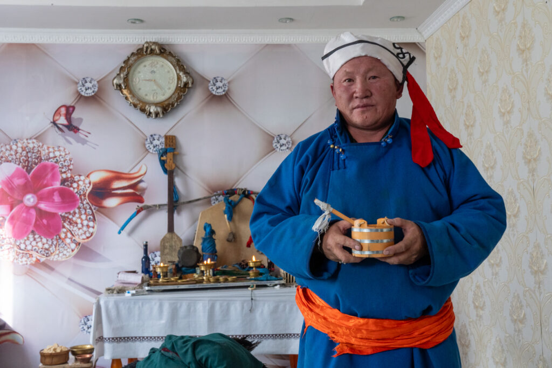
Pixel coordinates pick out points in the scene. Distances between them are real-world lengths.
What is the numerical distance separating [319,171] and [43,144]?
2.76 m

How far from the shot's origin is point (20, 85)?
3555 millimetres

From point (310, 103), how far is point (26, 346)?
256cm

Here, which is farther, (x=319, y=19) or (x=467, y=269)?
(x=319, y=19)

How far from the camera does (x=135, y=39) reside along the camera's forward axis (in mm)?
3576

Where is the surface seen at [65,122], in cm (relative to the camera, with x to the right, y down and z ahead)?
(-144, -42, 355)

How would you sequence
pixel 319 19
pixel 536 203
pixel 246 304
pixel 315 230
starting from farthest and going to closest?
pixel 319 19, pixel 246 304, pixel 536 203, pixel 315 230

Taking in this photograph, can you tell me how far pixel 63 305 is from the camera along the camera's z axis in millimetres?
3537

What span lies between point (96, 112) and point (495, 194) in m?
2.94

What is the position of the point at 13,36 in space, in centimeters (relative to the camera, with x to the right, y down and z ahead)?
(-178, -100, 352)

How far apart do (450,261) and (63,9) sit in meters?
2.82

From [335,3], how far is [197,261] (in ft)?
5.85

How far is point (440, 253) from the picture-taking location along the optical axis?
1.18 meters

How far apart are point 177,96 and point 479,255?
106 inches

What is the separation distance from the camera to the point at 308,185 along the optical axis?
139cm

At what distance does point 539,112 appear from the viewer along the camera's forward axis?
217cm

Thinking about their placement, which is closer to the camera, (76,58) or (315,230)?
(315,230)

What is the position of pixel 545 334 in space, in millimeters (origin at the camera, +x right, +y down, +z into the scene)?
(1132, 632, 2186)

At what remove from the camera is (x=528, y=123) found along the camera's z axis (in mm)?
2270

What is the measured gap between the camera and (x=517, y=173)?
7.82ft

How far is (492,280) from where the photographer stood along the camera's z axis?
270cm

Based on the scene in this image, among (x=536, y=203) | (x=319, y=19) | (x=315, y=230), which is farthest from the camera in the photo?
(x=319, y=19)

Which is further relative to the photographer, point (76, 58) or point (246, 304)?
point (76, 58)
